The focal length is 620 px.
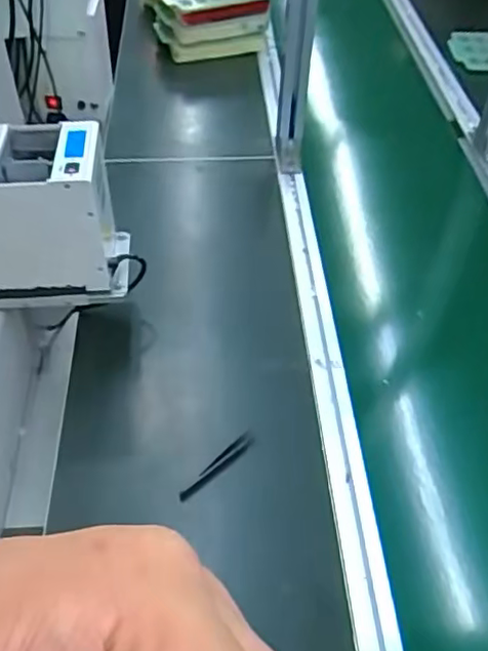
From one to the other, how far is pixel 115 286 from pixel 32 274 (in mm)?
94

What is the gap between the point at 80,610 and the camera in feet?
0.30

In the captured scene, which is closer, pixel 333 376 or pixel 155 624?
pixel 155 624

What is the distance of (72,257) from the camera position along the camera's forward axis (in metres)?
0.70

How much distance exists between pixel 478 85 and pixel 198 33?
0.60 m

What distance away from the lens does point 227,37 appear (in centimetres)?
139.4

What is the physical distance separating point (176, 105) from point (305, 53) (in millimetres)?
378

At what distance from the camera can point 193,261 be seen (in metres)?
0.97

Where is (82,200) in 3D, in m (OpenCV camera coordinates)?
(-0.166, -0.125, 0.650)

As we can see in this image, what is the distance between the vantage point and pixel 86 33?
3.702ft

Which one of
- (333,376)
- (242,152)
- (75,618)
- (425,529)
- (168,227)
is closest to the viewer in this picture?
(75,618)

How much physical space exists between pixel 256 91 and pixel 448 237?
50.7cm

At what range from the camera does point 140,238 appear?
98.4 centimetres

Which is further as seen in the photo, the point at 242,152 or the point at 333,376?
the point at 242,152

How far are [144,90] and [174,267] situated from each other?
25.85 inches

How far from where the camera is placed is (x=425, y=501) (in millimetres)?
651

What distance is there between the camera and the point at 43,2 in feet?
3.56

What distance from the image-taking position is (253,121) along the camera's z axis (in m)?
1.37

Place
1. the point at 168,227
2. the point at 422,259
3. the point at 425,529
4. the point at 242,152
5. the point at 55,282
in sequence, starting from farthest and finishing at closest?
the point at 422,259 > the point at 242,152 > the point at 168,227 > the point at 55,282 > the point at 425,529

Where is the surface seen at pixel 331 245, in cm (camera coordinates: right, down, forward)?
(16.2, -14.4, 120.0)

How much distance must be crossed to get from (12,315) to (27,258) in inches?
3.22

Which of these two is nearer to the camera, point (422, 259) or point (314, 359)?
point (314, 359)

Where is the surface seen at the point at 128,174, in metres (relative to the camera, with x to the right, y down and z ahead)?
(-0.202, -0.255, 1.107)
